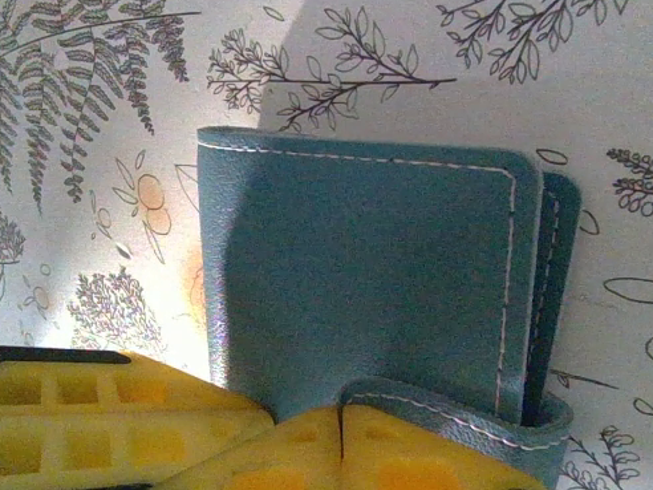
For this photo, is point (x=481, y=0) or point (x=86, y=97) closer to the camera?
point (x=481, y=0)

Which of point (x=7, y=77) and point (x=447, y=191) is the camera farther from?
point (x=7, y=77)

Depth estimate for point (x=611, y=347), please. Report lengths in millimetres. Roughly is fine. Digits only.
91

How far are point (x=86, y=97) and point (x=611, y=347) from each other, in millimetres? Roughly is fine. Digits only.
145

